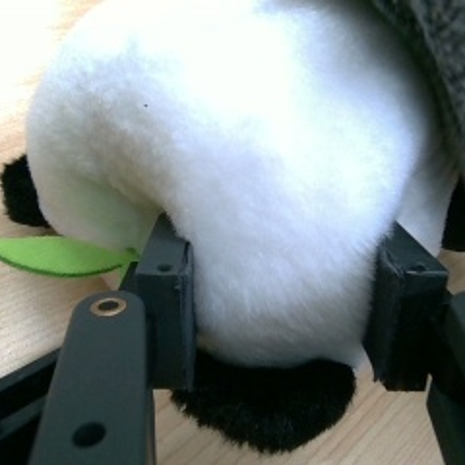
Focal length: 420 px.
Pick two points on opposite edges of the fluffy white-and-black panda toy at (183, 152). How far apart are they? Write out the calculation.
True span ≈ 8.3 cm
Endpoints: (45, 71), (372, 264)
Apparent span = sqrt((372 - 45)^2 + (264 - 71)^2) = 380 px
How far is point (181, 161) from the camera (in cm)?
8.3
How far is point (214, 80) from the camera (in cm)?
9.4
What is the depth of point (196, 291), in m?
0.087
